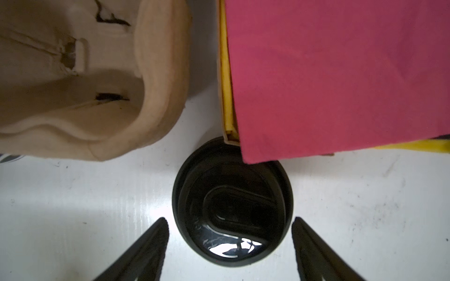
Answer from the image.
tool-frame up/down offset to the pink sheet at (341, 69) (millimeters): up by 80
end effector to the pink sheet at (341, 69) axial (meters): 0.028
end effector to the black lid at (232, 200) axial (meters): 0.015
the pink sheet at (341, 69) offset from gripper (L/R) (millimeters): right by 60
